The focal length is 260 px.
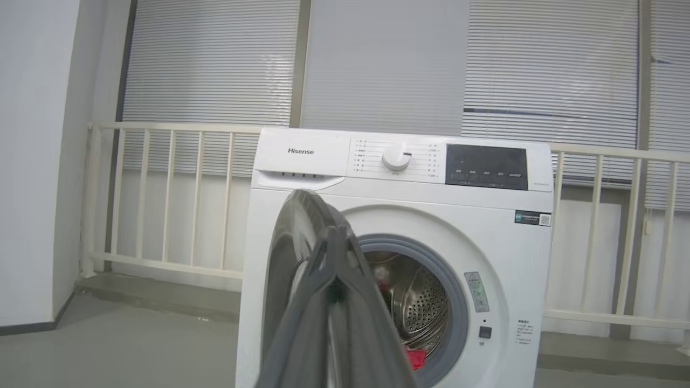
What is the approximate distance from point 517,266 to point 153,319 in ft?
4.704

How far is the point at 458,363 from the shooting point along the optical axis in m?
0.505

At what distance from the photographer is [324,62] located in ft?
4.377

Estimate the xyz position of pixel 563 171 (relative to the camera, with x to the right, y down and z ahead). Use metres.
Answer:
(1.003, -0.166, 1.182)

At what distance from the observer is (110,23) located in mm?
1308

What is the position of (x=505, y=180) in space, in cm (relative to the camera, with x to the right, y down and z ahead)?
(29.0, -5.0, 47.1)

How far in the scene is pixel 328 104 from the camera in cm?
133.6

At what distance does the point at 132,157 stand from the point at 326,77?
1122 millimetres

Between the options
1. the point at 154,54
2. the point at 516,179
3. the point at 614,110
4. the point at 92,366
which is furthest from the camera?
the point at 154,54

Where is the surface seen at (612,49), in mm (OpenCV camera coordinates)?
(1245, -741, 1145)

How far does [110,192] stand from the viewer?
1371 mm

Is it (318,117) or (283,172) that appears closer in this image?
(283,172)

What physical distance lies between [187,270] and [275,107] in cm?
93.3

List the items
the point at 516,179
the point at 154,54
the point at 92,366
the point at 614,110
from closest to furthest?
the point at 516,179 < the point at 92,366 < the point at 614,110 < the point at 154,54

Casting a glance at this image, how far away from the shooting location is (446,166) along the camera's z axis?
48.5 cm

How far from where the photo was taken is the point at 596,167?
3.691 feet

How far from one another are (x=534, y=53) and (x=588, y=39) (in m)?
0.256

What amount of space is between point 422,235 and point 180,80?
1593 mm

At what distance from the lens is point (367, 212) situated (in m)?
0.520

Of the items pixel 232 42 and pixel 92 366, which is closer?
pixel 92 366

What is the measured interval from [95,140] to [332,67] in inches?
50.03

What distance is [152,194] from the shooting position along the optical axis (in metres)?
1.349

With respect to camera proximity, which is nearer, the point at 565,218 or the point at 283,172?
the point at 283,172
